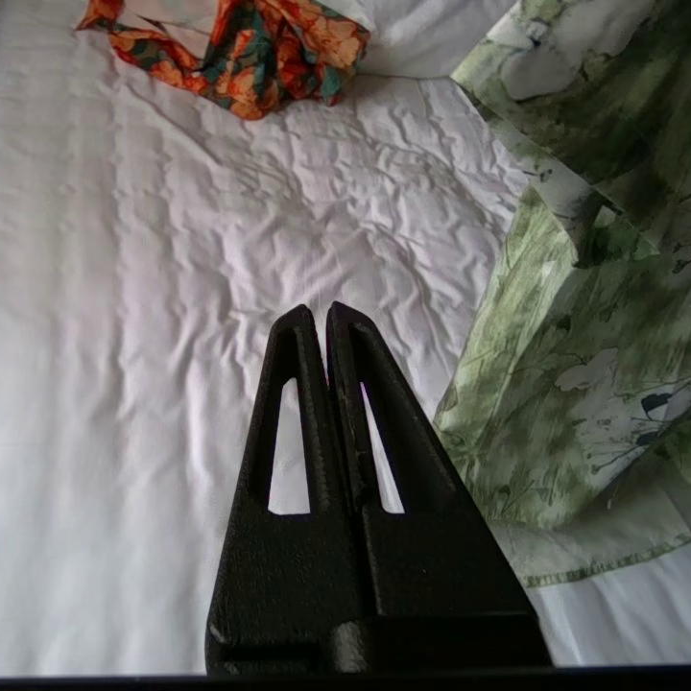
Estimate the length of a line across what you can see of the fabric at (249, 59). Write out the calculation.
Real size ≈ 35.6 cm
Edge pixels: (124, 59), (358, 59)
Size in the image = 358 - 124 = 234 px
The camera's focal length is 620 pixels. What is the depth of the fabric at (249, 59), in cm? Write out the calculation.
Depth = focal length · real size / size in the image = 620 · 35.6 / 234 = 94.3 cm
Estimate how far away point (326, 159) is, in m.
0.89
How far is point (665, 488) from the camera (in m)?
0.62
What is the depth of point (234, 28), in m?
0.89
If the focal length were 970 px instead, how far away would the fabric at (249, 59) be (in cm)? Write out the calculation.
Depth = focal length · real size / size in the image = 970 · 35.6 / 234 = 147.6 cm
